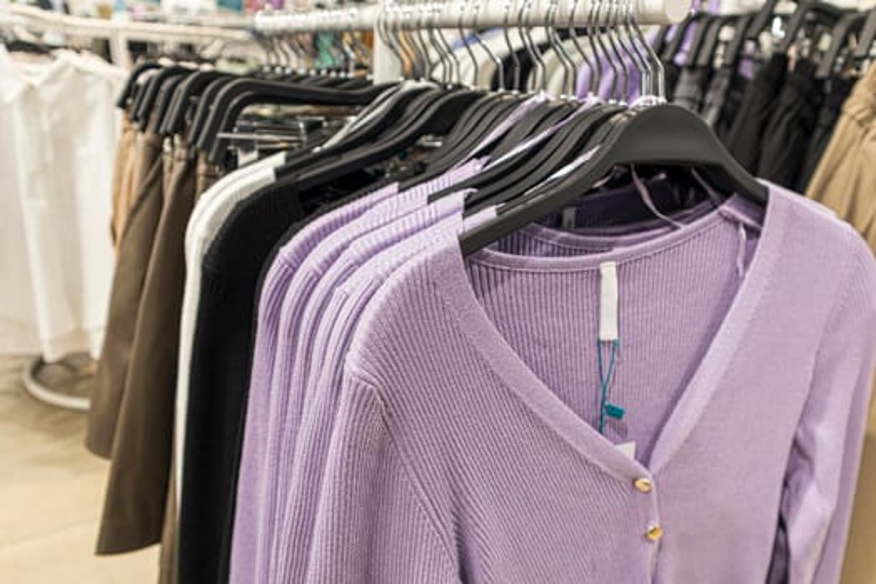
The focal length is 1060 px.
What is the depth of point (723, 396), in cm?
121.2
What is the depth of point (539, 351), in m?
1.148
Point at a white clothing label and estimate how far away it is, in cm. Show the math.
Location: (608, 301)
Edges: (608, 262), (608, 339)
Span in pixels = 339 − 262 = 77 px
Actual span ≈ 8.5 cm
Depth = focal length × actual span ÷ span in pixels = 1060 × 8.5 ÷ 77 = 117.0 cm
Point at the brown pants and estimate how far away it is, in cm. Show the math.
Location: (152, 384)
Edges: (129, 548), (182, 144)
Span in pixels = √((182 − 129)² + (548 − 144)²) = 407 px
Actual span ≈ 63.2 cm
Depth = focal length × actual span ÷ span in pixels = 1060 × 63.2 ÷ 407 = 164.6 cm
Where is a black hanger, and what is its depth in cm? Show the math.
Location: (628, 152)
Edges: (461, 239), (718, 142)
Span in pixels = √((718 − 461)² + (239 − 142)²) = 275 px
Actual span ≈ 29.1 cm
Depth = focal length × actual span ÷ span in pixels = 1060 × 29.1 ÷ 275 = 112.2 cm
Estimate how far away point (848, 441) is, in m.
1.319
